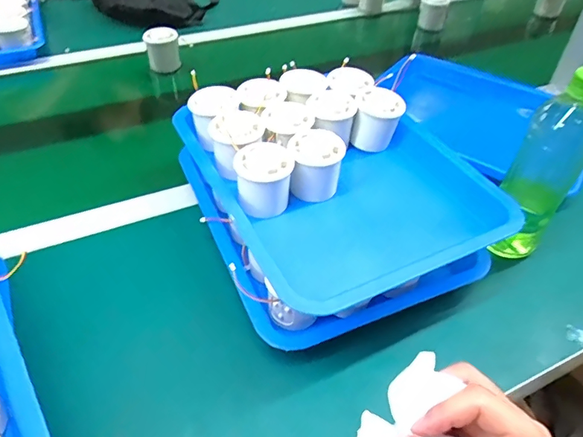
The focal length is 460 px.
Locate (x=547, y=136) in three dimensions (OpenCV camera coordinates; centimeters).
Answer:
(24.4, -7.8, 44.0)

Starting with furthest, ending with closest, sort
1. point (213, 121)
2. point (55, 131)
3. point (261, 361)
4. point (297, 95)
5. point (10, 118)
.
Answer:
point (55, 131) → point (10, 118) → point (297, 95) → point (213, 121) → point (261, 361)

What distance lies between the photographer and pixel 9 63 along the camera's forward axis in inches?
32.53

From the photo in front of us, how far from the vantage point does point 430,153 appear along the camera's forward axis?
1.699 feet

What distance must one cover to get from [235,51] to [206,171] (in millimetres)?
825

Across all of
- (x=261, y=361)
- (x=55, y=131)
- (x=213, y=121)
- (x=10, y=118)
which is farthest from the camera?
(x=55, y=131)

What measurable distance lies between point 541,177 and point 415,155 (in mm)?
135

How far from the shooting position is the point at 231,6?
1477mm

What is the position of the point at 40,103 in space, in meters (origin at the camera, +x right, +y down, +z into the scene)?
(-0.598, -0.274, 1.097)

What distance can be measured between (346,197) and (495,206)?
0.16m

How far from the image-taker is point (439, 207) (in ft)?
1.64

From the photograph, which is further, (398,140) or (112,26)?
(112,26)

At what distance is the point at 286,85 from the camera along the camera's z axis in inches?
21.33

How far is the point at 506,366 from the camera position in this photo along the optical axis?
442 millimetres

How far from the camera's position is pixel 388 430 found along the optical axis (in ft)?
0.93

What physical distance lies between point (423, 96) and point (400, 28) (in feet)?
0.83

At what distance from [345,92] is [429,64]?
1.086 feet

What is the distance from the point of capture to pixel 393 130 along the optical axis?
20.85 inches

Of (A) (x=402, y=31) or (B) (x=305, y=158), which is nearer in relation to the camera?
(B) (x=305, y=158)

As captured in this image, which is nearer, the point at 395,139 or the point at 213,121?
the point at 213,121

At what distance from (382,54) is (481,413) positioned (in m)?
1.02

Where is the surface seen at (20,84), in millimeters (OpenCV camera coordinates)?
(-599, -295, 1015)

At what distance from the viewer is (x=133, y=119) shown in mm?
1456
